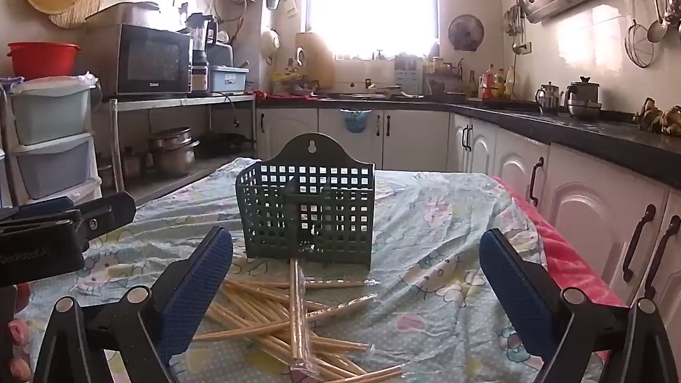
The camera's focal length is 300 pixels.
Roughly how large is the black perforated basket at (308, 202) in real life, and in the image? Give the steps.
Real span ≈ 17.3 cm
Edge pixels: (301, 258), (308, 133)
Span in pixels = √((308 - 301)² + (258 - 133)²) = 125 px
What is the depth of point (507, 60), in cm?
212.6
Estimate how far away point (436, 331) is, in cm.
24.6
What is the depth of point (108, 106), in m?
0.76
